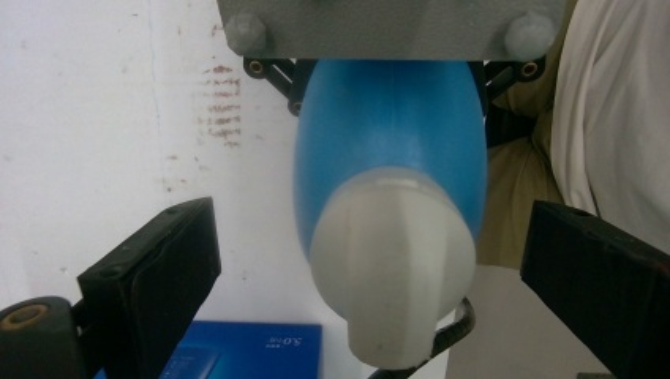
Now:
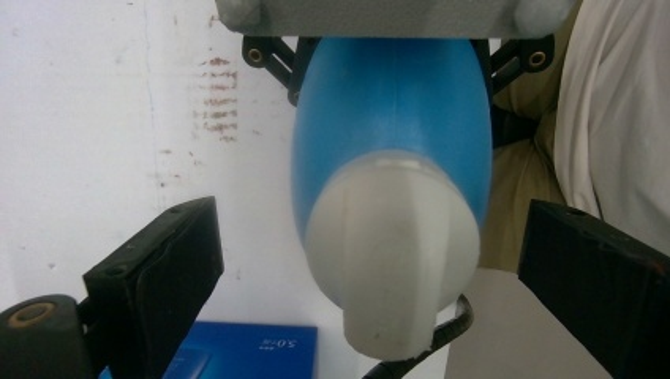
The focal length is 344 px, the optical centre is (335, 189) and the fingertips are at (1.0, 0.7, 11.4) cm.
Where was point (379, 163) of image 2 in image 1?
[379, 182]
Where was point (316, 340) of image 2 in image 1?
[321, 338]
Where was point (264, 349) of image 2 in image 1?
[271, 347]
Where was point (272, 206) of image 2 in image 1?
[275, 208]
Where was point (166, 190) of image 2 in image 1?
[173, 194]
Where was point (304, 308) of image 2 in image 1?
[308, 307]
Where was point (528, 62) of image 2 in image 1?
[520, 72]
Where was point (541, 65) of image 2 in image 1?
[533, 75]
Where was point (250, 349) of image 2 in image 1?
[257, 348]
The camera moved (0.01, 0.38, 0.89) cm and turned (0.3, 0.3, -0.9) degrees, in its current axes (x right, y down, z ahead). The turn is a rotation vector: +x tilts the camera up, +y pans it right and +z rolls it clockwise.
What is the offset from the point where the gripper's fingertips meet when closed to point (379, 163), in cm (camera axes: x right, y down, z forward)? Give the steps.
Match in image 1: (379, 182)
Lens distortion: small
Corrected for the turn = (379, 182) rotated by (-0.3, -0.3, 0.9) degrees = (377, 184)
Shift in y = 184 - 163 = 21 px
Pixels from centre = 184 - 189 = -5 px
Depth = (focal length * move down - pixels from centre * move ahead) / shift = (344 * 0.38 - (-5) * 0.89) / 21 = (130.72 - (-4.45)) / 21 = 135.17 / 21 = 6.4 cm
Right of the camera = (x - centre x) * depth / focal length = (379 - 335) * 6.4 / 344 = 0.8 cm
Down from the camera = (y - centre y) * depth / focal length = (163 - 189) * 6.4 / 344 = -0.5 cm
Offset = (right, down, depth) - fingertips = (0.8, -0.5, 6.4) - (1.0, 0.7, 11.4) = (-0.2, -1.2, -5.0) cm
If I closed now, would that point be between the fingertips? no
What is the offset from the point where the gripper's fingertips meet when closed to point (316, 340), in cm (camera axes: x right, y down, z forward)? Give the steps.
Match in image 1: (321, 338)
Lens distortion: small
Corrected for the turn = (321, 338) rotated by (-0.3, -0.3, 0.9) degrees = (317, 340)
Shift in x = 317 - 316 = 1 px, too small to triangulate
Estimated depth: about 33.6 cm
Right of the camera = (x - centre x) * depth / focal length = (316 - 335) * 33.6 / 344 = -1.9 cm
Down from the camera = (y - centre y) * depth / focal length = (340 - 189) * 33.6 / 344 = 14.7 cm
Offset = (right, down, depth) - fingertips = (-1.9, 14.7, 33.6) - (1.0, 0.7, 11.4) = (-2.9, 14.0, 22.2) cm
If I closed now, would that point be between the fingertips? no
